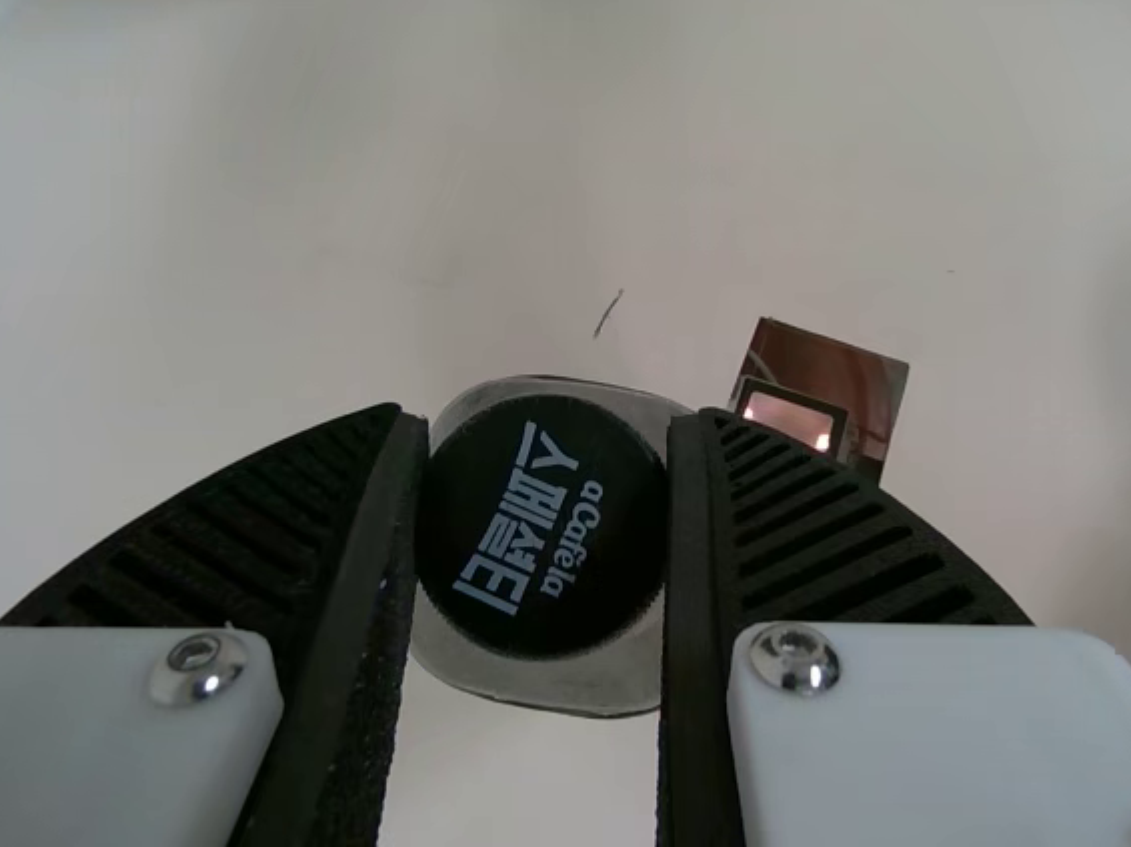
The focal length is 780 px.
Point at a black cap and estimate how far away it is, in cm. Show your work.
Position in the image: (543, 501)
Opposite edges: (541, 395), (541, 657)
Apparent size = 657 − 395 = 262 px
True size ≈ 3.7 cm
Distance from the camera = focal length × true size ÷ apparent size = 780 × 3.7 ÷ 262 = 11.0 cm
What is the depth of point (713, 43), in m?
0.342
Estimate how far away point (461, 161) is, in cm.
32.9
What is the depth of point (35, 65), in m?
0.351
